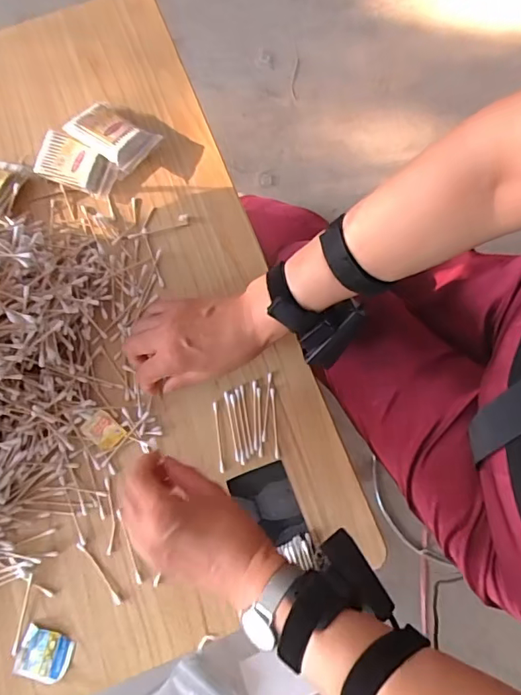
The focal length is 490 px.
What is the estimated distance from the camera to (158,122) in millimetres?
618

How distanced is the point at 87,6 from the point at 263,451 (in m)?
0.64

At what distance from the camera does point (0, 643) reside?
1.614 feet

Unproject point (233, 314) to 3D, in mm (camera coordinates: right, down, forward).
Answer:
(-25, -32, 456)

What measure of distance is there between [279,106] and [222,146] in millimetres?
215

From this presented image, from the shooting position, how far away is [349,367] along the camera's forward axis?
0.49 meters

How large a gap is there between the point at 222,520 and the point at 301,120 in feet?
3.93

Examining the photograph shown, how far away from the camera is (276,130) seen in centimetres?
128.8

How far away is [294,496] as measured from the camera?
0.51m

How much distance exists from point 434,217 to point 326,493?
0.30m

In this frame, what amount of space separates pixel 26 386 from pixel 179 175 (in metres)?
0.30

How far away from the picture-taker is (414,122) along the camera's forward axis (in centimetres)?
122.9

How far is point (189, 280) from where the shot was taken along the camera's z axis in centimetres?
56.0

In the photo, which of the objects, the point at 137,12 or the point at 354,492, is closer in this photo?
the point at 354,492

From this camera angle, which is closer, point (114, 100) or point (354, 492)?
point (354, 492)

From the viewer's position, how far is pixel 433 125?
48.52 inches

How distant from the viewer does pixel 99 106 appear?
587 millimetres

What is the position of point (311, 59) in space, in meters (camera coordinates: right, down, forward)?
(0.151, -0.851, 1.389)

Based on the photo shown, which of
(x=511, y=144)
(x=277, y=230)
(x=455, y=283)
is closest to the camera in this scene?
(x=511, y=144)

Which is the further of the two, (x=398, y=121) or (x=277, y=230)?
(x=398, y=121)

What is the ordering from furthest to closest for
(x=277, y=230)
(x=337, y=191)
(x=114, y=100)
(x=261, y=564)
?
1. (x=337, y=191)
2. (x=277, y=230)
3. (x=114, y=100)
4. (x=261, y=564)

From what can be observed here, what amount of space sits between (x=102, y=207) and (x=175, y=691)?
53.0 cm

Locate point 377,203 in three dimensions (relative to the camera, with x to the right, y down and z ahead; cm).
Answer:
(9.1, -11.2, 36.8)
